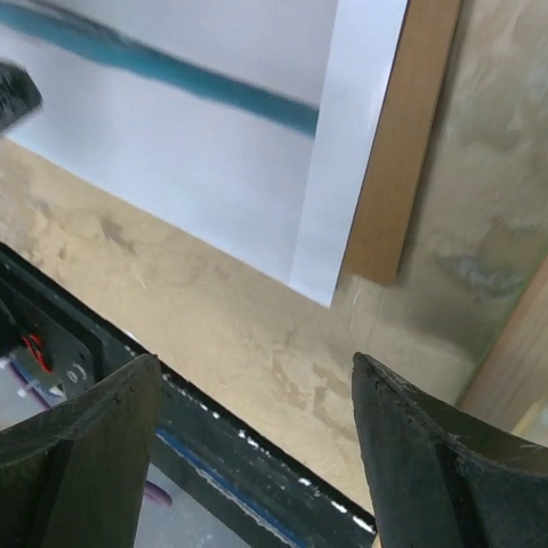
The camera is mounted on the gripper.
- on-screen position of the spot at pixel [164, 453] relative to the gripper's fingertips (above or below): Below
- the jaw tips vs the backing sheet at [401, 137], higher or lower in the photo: Lower
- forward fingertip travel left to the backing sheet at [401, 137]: 2.9 centimetres
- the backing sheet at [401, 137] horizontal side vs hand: Right
